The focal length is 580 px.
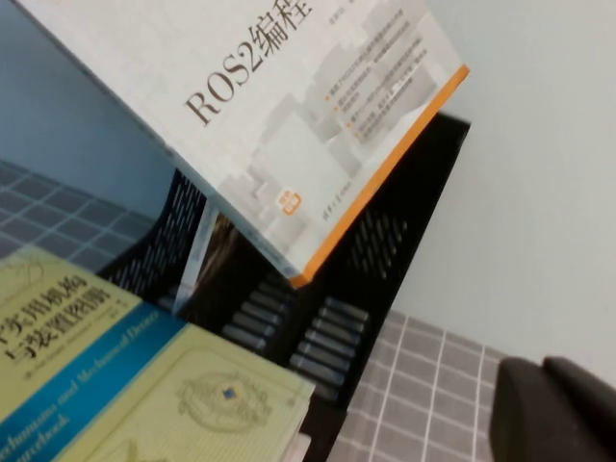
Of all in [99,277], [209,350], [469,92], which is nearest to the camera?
[209,350]

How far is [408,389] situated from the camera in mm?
622

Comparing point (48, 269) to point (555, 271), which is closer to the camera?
point (48, 269)

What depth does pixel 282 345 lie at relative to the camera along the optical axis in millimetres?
537

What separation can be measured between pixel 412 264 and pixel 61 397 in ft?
1.394

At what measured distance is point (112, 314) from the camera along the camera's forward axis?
44.3cm

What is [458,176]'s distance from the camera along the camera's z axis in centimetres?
61.4

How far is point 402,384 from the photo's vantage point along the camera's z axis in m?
0.625

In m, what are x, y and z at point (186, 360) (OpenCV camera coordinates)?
(-0.087, 0.084, 0.423)

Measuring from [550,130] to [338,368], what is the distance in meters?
0.318

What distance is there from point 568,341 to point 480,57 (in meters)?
0.341

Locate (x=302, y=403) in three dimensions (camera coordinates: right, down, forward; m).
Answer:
(-0.003, 0.115, 0.419)

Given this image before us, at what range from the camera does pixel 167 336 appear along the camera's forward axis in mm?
438

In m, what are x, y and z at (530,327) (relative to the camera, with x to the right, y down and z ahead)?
(0.260, 0.097, 0.680)

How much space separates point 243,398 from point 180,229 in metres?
0.296

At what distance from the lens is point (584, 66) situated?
0.528 meters

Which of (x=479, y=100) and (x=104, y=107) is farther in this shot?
(x=104, y=107)

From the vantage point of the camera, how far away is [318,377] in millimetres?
604

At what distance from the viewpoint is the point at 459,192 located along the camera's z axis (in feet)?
2.040

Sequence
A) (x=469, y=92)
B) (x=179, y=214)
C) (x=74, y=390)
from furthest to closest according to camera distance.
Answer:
1. (x=179, y=214)
2. (x=469, y=92)
3. (x=74, y=390)

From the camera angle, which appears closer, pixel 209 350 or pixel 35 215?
pixel 209 350

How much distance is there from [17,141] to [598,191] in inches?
28.23

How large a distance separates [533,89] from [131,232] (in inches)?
18.78
